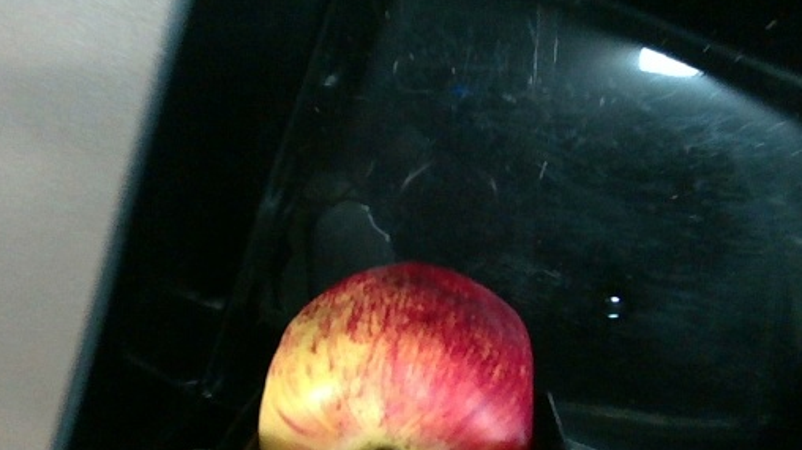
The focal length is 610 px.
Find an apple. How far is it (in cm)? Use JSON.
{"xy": [398, 431], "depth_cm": 12.1}
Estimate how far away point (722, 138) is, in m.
0.236
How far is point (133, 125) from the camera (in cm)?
25.1
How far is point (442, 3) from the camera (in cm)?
23.2
